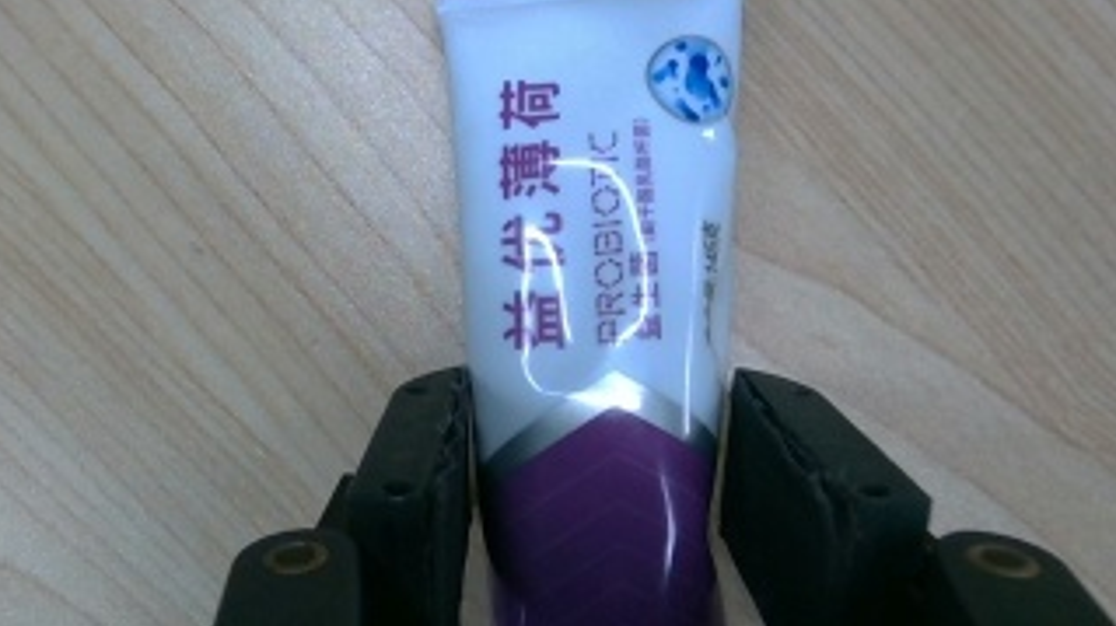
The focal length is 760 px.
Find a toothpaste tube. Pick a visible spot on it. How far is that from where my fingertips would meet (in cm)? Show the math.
Where the fingertips would meet: at (594, 425), depth ≈ 11.2 cm
Toothpaste tube: at (592, 57), depth ≈ 10.0 cm
Ahead = object depth − fingertip depth = 10.0 − 11.2 = -1.2 cm
Right of the fingertips ≈ -0.1 cm
Down from the fingertips ≈ -4.9 cm
Distance = √(ahead² + right² + down²) = √((-1.2)² + (-0.1)² + (-4.9)²) = 5.0 cm
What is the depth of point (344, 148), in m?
0.117
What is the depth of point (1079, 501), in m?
0.111
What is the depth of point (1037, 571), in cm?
6.3
